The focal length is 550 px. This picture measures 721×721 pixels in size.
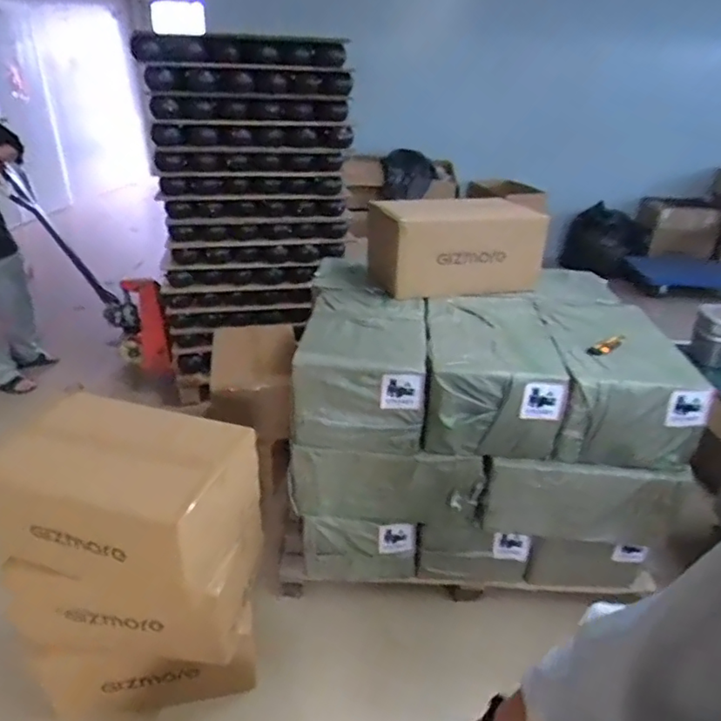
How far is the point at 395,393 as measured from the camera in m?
1.396

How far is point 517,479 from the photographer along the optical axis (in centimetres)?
150.9

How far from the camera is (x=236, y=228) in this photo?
2.731 meters

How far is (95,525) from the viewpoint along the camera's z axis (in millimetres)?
1121

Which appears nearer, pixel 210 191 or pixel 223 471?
pixel 223 471

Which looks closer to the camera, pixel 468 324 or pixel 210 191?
pixel 468 324

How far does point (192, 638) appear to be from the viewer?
1.279 metres

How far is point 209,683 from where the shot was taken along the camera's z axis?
1.449 m

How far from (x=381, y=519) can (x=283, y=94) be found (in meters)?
1.929

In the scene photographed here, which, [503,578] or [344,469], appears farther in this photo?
[503,578]

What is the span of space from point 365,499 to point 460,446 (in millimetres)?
323

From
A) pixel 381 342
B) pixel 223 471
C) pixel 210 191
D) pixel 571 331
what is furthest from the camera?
pixel 210 191

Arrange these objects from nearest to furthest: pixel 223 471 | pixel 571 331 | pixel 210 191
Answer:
pixel 223 471 < pixel 571 331 < pixel 210 191

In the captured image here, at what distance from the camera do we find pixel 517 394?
1385mm

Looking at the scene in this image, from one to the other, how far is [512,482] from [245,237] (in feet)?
6.120

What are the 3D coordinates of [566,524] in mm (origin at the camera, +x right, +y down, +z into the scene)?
(593, 473, 1574)

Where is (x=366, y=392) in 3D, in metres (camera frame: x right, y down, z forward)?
(0.015, 0.082, 1.405)

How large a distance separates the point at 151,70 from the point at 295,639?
7.538ft

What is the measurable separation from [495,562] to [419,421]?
1.917 feet

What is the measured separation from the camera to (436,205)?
177.2 cm

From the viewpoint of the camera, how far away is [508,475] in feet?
4.934

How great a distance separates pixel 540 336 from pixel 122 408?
1175 mm

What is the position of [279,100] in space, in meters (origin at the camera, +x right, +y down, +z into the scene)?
(-0.368, -1.186, 2.494)
